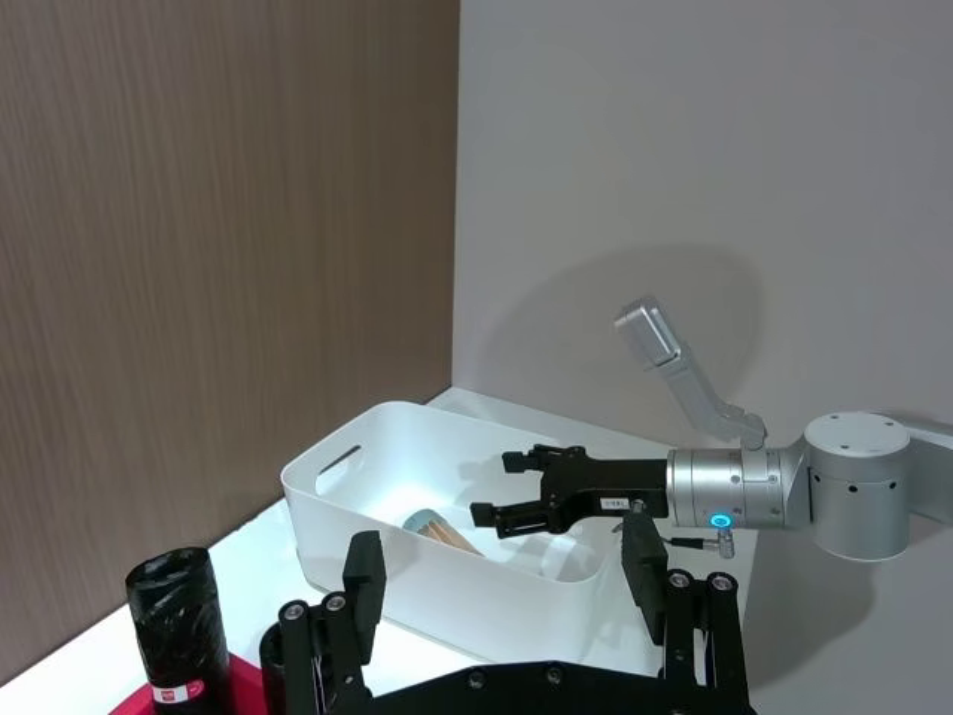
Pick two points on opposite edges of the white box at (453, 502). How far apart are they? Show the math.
Actual size ≈ 21.9 cm
Edge pixels: (414, 628), (479, 421)
Size in the image = √((479 - 414)² + (628 - 421)²) = 217 px
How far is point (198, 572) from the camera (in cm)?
35.2
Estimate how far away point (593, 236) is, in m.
0.770
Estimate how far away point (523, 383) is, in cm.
89.3
